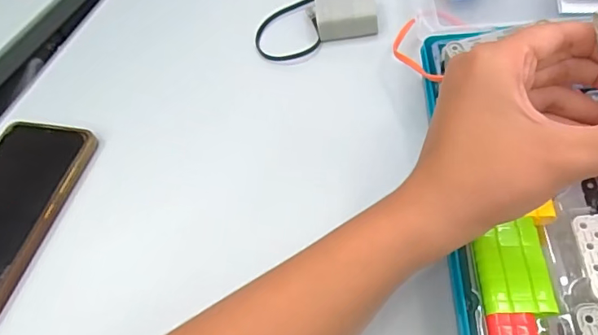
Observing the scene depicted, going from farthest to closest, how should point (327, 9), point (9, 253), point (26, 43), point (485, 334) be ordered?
1. point (26, 43)
2. point (327, 9)
3. point (9, 253)
4. point (485, 334)

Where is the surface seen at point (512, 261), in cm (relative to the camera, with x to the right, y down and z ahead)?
(11.6, 5.1, 24.9)

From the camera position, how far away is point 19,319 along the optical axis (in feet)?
1.129

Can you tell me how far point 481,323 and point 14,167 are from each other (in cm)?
34.1

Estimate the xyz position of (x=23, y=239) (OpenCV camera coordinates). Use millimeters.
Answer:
(-179, 48, 351)

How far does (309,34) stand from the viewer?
41.7cm

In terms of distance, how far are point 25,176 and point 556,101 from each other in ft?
1.178

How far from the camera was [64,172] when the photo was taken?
375 millimetres

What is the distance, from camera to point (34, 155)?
1.256 ft

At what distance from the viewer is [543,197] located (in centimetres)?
19.5

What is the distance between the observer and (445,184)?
211mm

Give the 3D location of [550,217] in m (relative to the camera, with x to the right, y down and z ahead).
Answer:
(0.145, 0.029, 0.262)

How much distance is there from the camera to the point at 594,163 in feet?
0.599

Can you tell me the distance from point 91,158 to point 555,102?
324 millimetres

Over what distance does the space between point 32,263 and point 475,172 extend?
0.300 m

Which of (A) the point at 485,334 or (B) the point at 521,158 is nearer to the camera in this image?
(B) the point at 521,158

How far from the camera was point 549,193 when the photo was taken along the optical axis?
193 millimetres

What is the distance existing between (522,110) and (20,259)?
1.070ft

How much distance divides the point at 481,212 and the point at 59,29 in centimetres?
46.9

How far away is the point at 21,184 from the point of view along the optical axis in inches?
14.88

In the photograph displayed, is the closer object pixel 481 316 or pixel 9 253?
pixel 481 316

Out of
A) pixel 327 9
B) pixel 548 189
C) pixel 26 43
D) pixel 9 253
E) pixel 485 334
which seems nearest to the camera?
pixel 548 189
